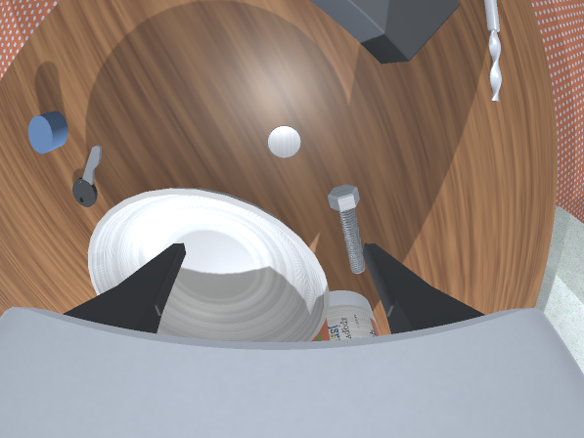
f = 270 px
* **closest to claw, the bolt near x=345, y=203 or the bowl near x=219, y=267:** The bolt
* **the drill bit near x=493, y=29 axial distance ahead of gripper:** 72 millimetres
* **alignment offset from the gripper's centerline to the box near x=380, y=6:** Right 43 millimetres and up 84 millimetres
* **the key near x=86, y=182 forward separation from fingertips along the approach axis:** 75 millimetres
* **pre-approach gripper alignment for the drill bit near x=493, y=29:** Right 134 millimetres and up 99 millimetres
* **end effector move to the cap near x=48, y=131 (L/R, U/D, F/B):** Left 141 millimetres, up 34 millimetres and forward 63 millimetres
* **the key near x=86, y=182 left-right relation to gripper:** Left
